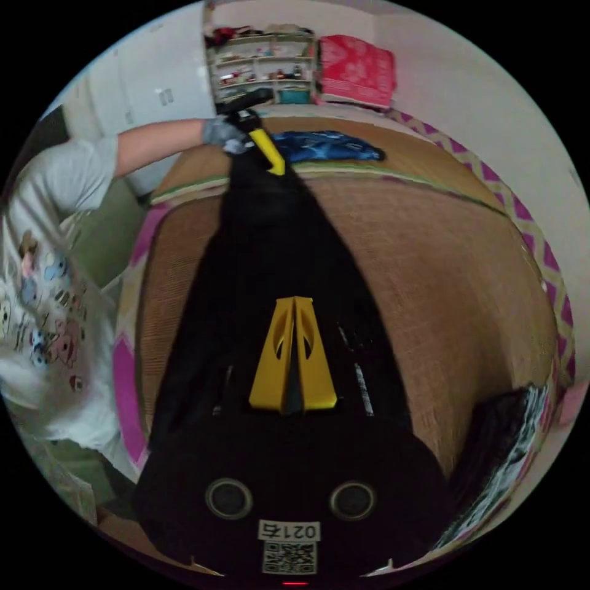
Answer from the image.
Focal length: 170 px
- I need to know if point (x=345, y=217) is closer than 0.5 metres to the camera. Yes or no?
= Yes.
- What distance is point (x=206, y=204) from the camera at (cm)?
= 42.5
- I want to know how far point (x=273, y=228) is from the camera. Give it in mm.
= 365
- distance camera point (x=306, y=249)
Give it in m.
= 0.345
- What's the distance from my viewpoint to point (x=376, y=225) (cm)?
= 40.7
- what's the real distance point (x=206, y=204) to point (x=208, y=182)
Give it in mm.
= 146
